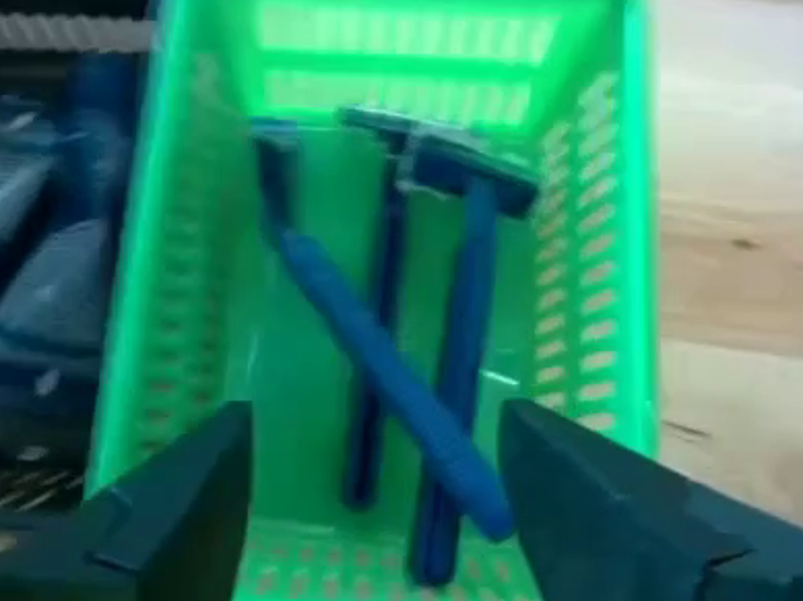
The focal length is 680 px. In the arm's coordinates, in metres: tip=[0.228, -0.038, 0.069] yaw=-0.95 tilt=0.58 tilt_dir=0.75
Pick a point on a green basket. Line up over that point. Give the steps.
Green basket: at (498, 50)
Spot straight below the gripper: (389, 453)
Error right in the image ≈ 0.030 m
Error up in the image ≈ 0.106 m
Image right, in the arm's axes = (cos(yaw), sin(yaw)) = (cos(-0.95), sin(-0.95)) = (0.582, -0.813)
Image up, in the arm's axes = (-sin(yaw), cos(yaw)) = (0.813, 0.582)
Move = error right * image right + error up * image up = 0.030 * (0.582, -0.813) + 0.106 * (0.813, 0.582) = (0.104, 0.037) m
Target = tip + move = (0.228, -0.038) + (0.104, 0.037) = (0.332, -0.001) m
Distance to move = sqrt(0.104^2 + 0.037^2) = 0.110 m
Lined up to begin with (within 0.02 m)? 0.110 >= 0.02, so no
